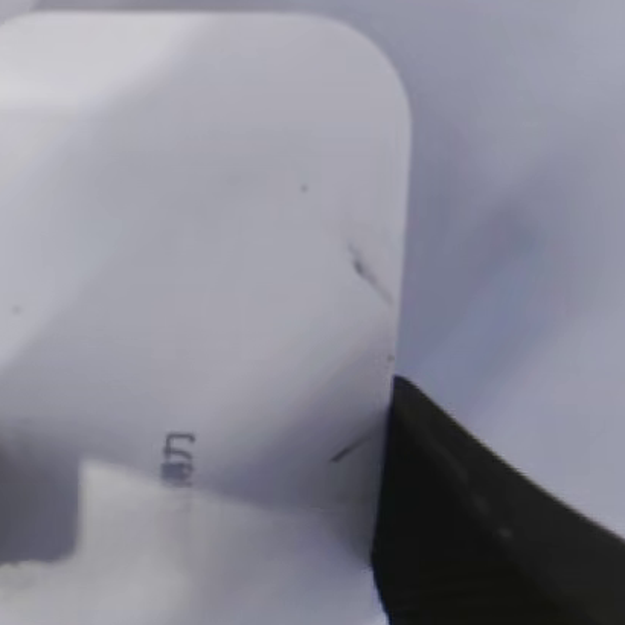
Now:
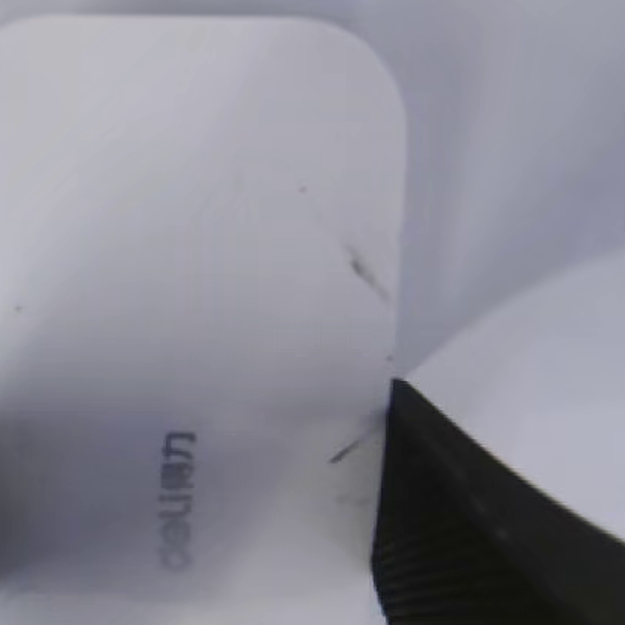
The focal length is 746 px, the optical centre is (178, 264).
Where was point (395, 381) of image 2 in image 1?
on the gripper
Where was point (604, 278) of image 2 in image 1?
out of view
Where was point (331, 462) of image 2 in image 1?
moved
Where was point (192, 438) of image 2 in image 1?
moved
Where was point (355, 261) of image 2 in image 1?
moved
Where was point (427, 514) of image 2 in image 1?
on the gripper
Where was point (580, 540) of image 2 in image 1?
on the gripper
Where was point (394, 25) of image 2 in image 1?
out of view
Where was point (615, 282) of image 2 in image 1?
out of view
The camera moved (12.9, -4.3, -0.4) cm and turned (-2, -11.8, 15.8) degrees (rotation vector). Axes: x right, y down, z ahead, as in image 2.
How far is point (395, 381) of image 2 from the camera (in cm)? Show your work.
Same point in image 1: it moves with the camera, so can't triangulate
Depth ≈ 10.9 cm
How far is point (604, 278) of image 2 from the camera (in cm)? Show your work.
Same point in image 1: out of view, so can't triangulate
Depth ≈ 13.5 cm
